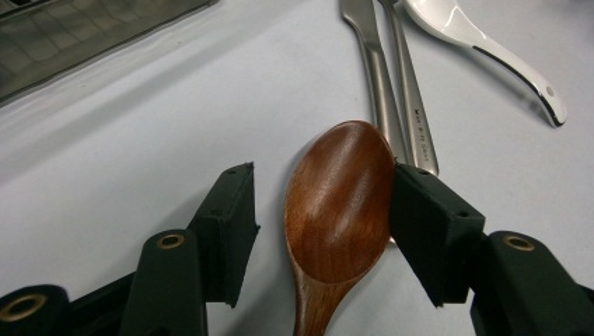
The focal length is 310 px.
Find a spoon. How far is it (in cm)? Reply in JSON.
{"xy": [336, 202], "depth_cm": 10.2}
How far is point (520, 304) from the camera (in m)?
0.05
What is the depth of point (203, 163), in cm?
12.6
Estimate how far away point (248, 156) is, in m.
0.13
